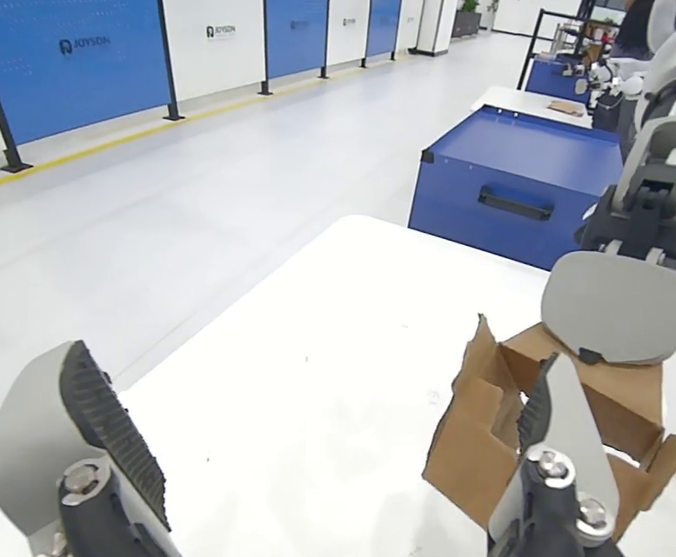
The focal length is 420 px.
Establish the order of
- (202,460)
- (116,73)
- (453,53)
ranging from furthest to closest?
(453,53) > (116,73) > (202,460)

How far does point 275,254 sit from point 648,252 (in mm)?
1966

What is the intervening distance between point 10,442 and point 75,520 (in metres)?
0.02

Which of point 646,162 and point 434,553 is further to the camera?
point 434,553

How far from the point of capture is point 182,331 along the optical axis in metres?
1.57

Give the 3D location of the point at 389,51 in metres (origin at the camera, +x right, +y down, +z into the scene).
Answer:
(0.719, -3.148, 6.257)

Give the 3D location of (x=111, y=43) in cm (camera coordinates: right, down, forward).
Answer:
(-158.8, -165.1, 313.2)

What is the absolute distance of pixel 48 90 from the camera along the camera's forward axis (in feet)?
9.25

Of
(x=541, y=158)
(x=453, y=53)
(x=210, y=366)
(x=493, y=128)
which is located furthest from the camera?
(x=453, y=53)

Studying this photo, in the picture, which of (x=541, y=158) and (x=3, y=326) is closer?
(x=541, y=158)

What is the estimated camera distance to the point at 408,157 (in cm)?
344.5

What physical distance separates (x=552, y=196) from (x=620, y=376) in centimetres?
70.2

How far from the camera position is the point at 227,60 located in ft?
13.52

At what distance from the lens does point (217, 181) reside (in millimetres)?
2765

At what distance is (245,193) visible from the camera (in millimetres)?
2651

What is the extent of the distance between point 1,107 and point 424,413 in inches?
127.02

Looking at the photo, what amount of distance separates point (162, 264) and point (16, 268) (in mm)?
616

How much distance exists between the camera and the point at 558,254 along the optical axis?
81.6cm

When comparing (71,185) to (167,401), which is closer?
(167,401)

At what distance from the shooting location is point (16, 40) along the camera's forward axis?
2.59 metres

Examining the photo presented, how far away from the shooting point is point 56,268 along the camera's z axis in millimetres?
1845

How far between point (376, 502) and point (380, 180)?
2.79 metres

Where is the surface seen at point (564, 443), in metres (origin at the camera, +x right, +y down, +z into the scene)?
(0.051, 0.036, 0.086)
